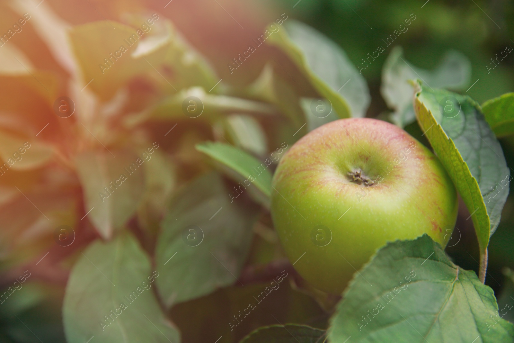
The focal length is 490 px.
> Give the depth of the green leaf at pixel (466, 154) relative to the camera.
Roughly 19.5 cm
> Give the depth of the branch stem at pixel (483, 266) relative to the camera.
Roughly 19.2 cm
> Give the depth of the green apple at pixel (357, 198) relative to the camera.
Roughly 18.0 cm
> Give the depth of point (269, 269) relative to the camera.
Roughly 24.6 cm
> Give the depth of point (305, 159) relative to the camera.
Roughly 19.6 cm
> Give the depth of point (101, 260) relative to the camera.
Roughly 25.9 cm
